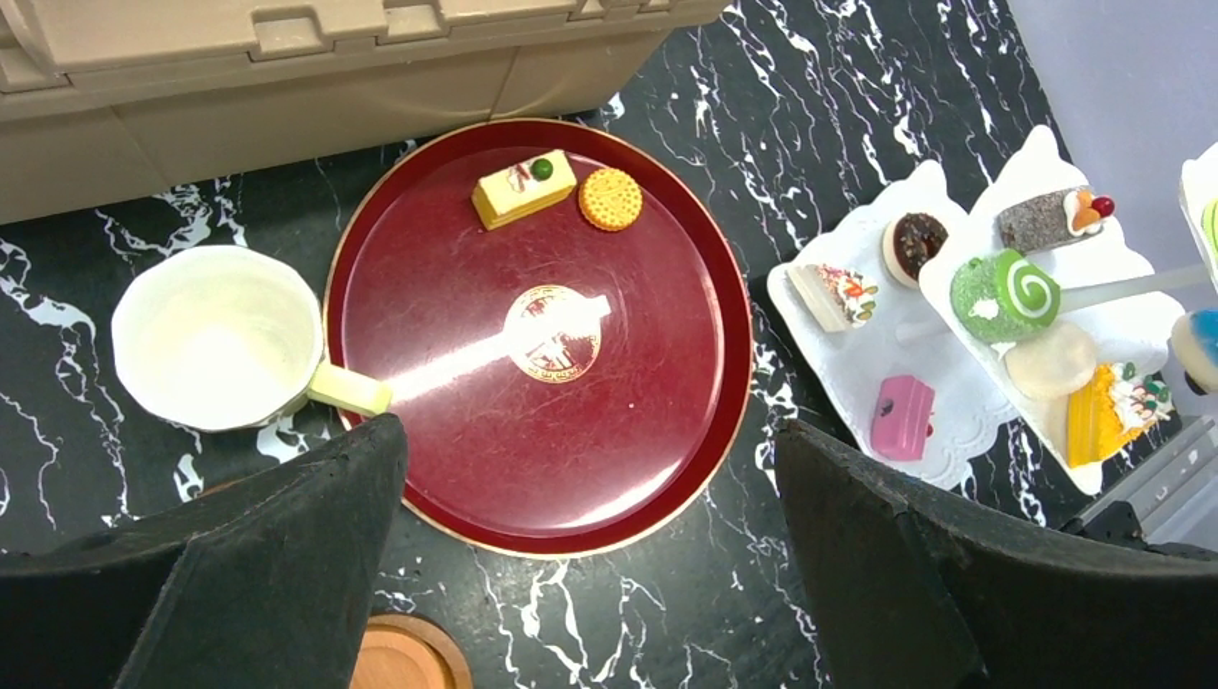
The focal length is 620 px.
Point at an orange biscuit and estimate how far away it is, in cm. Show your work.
Location: (611, 194)
Edge pixels: (579, 199), (641, 199)
Size in the image = 641 − 579 = 62 px
True size ≈ 4.8 cm
Depth = focal length × true size ÷ size in the image = 620 × 4.8 ÷ 62 = 48.0 cm
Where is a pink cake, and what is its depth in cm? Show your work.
Location: (907, 395)
Edge pixels: (875, 414), (927, 421)
Size in the image = √((927 − 875)² + (421 − 414)²) = 52 px
True size ≈ 4.1 cm
Depth = focal length × true size ÷ size in the image = 620 × 4.1 ÷ 52 = 48.9 cm
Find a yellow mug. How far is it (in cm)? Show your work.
Location: (217, 336)
Edge pixels: (239, 247), (257, 424)
Size in the image = √((257 − 239)² + (424 − 247)²) = 178 px
True size ≈ 8.1 cm
Depth = focal length × true size ÷ size in the image = 620 × 8.1 ÷ 178 = 28.2 cm
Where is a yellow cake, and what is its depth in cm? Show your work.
Location: (530, 185)
Edge pixels: (475, 209), (571, 169)
Size in the image = √((571 − 475)² + (209 − 169)²) = 104 px
True size ≈ 7.1 cm
Depth = focal length × true size ÷ size in the image = 620 × 7.1 ÷ 104 = 42.3 cm
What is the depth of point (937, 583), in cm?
7.9
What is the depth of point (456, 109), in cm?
39.6
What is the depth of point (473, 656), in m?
0.395
